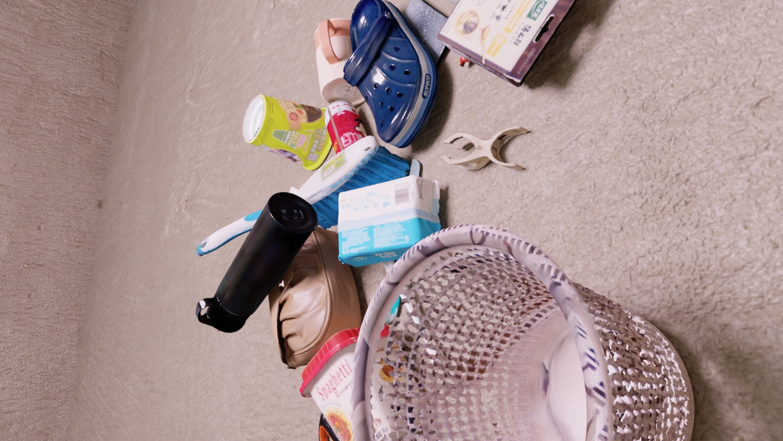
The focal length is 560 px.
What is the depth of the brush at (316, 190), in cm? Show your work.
Opposite edges: (199, 255), (377, 142)
Real span across the line of sight ≈ 29.2 cm
Span in the image = sqrt((377 - 199)^2 + (255 - 142)^2) = 211 px
Depth = focal length * real span / span in the image = 560 * 29.2 / 211 = 77.5 cm
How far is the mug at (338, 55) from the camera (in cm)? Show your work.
Opposite edges: (339, 18), (355, 105)
Real span across the line of sight ≈ 13.4 cm
Span in the image = sqrt((355 - 339)^2 + (105 - 18)^2) = 88 px
Depth = focal length * real span / span in the image = 560 * 13.4 / 88 = 85.3 cm
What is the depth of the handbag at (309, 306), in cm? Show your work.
Opposite edges: (320, 228), (289, 367)
Real span across the line of sight ≈ 20.6 cm
Span in the image = sqrt((320 - 289)^2 + (367 - 228)^2) = 142 px
Depth = focal length * real span / span in the image = 560 * 20.6 / 142 = 81.2 cm
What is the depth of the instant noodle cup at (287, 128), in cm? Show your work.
Opposite edges: (247, 108), (331, 146)
Real span across the line of sight ≈ 15.3 cm
Span in the image = sqrt((331 - 247)^2 + (146 - 108)^2) = 92 px
Depth = focal length * real span / span in the image = 560 * 15.3 / 92 = 93.1 cm
